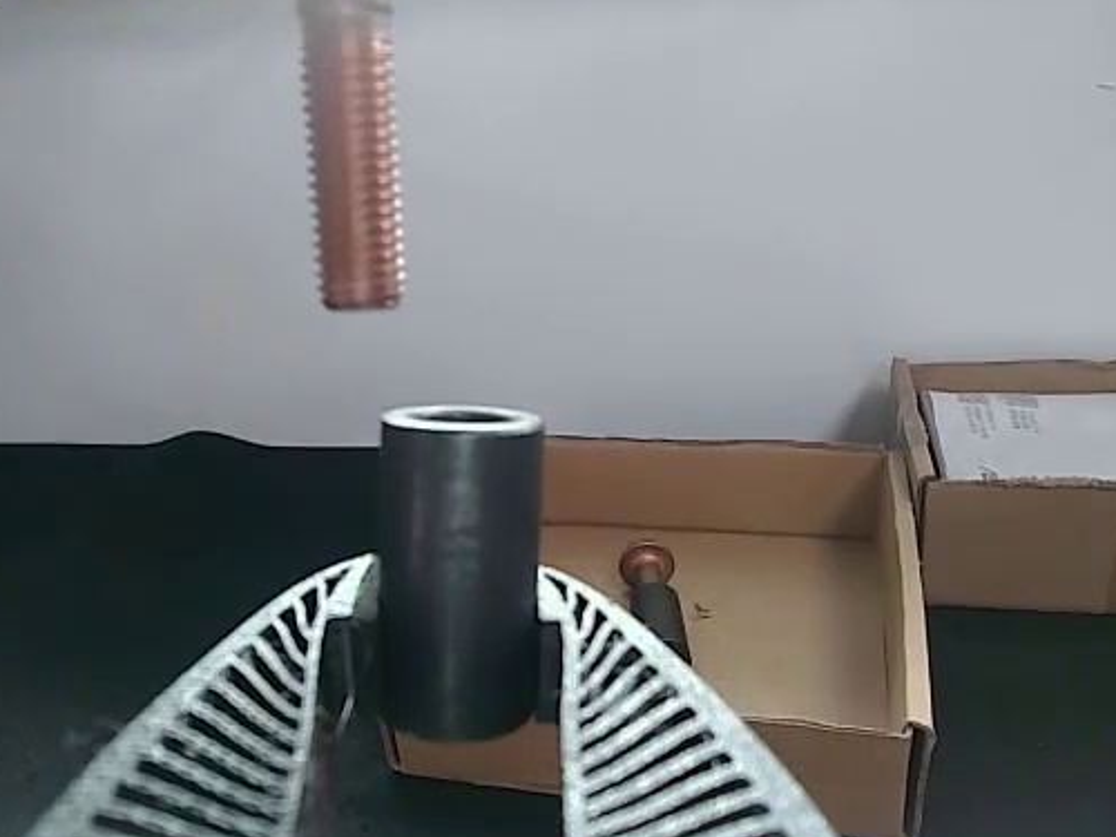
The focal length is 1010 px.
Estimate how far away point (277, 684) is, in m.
0.106
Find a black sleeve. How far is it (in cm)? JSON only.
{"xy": [458, 510], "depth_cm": 11.4}
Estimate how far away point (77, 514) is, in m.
0.546
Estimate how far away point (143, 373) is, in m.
0.568
